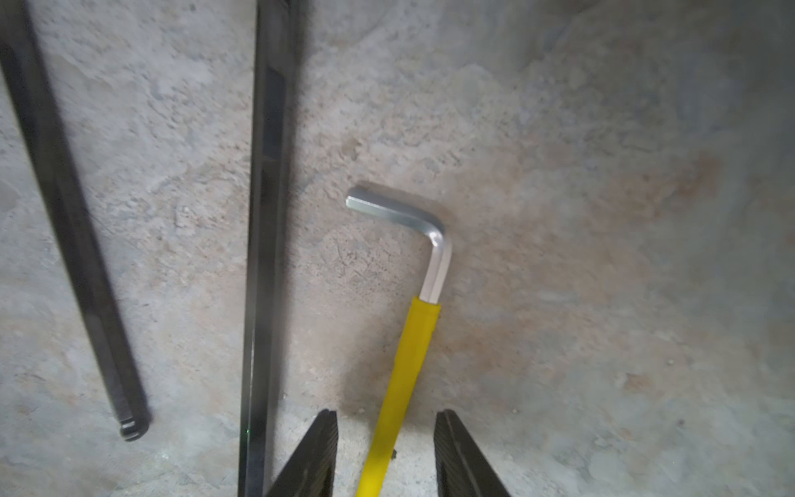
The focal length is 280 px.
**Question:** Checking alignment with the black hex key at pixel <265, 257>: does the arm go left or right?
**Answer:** Looks like left.

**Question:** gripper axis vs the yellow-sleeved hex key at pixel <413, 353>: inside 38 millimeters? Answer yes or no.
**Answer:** Yes

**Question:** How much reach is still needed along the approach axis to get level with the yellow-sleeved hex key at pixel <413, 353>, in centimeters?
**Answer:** Looks like 0.7 centimeters.

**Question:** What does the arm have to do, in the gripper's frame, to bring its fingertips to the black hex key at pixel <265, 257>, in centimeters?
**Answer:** You'd move 4.1 centimeters left, 4.7 centimeters up and 1.9 centimeters forward.

